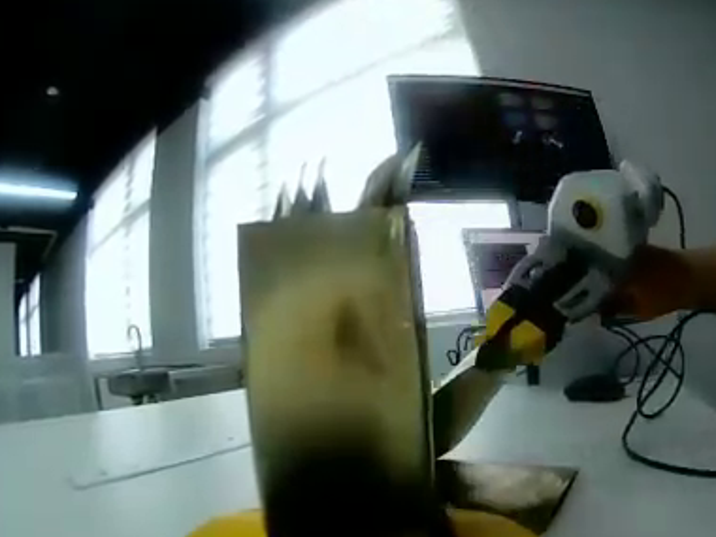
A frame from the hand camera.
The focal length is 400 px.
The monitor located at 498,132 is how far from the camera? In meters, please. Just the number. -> 0.953
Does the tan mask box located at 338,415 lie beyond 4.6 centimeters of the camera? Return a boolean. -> True
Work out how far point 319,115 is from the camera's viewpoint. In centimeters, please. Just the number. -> 187.2
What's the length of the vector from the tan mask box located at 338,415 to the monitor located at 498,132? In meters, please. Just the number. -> 1.028
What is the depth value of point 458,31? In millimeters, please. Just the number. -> 1466
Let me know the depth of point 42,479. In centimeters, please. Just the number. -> 29.7
